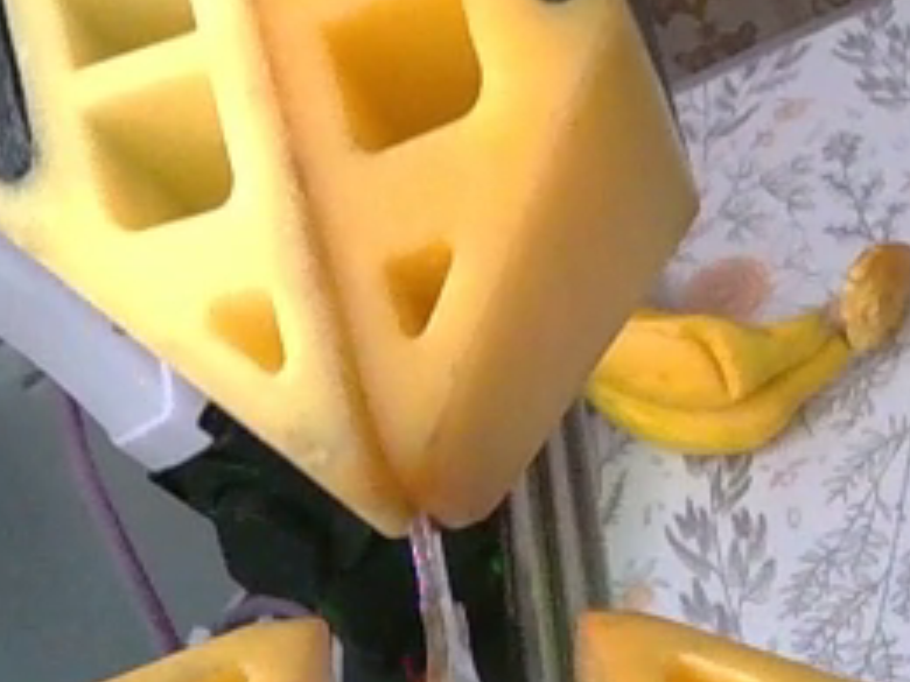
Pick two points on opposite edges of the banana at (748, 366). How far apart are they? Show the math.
True size ≈ 11.3 cm
Opposite edges: (597, 409), (897, 324)
Size in the image = √((897 − 597)² + (409 − 324)²) = 312 px
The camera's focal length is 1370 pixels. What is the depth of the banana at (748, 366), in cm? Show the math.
Distance from the camera = focal length × true size ÷ size in the image = 1370 × 11.3 ÷ 312 = 49.6 cm
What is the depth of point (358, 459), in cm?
9.3
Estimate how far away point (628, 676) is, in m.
0.078
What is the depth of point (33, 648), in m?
0.626
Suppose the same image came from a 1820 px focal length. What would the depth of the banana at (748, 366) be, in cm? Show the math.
Distance from the camera = focal length × true size ÷ size in the image = 1820 × 11.3 ÷ 312 = 65.9 cm
